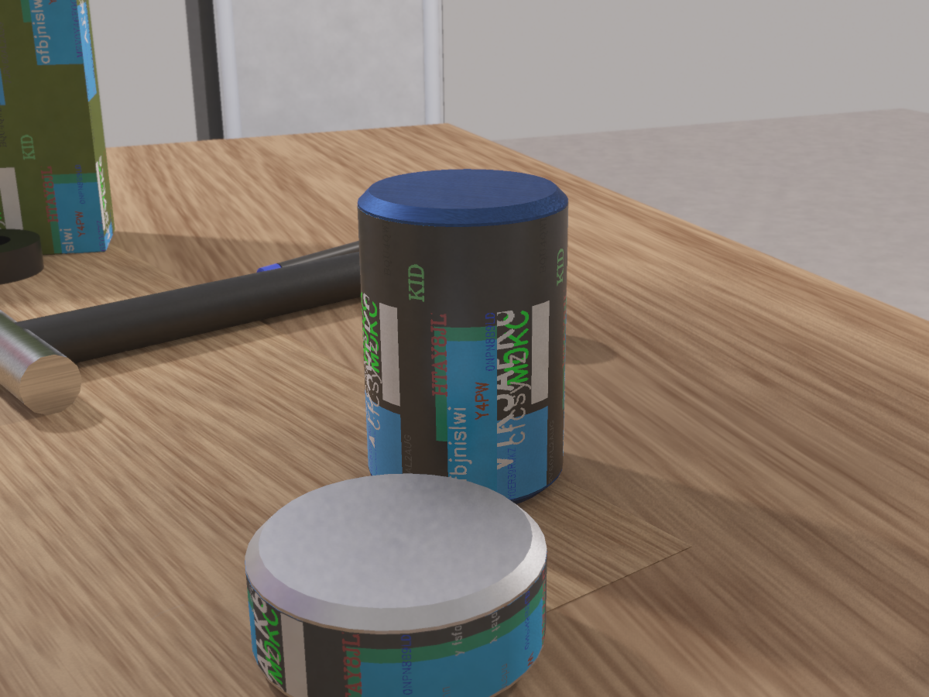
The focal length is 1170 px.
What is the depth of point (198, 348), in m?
0.582
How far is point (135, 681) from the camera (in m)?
0.325
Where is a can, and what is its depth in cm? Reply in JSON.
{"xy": [465, 327], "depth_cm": 38.9}
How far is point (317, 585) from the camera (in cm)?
30.5
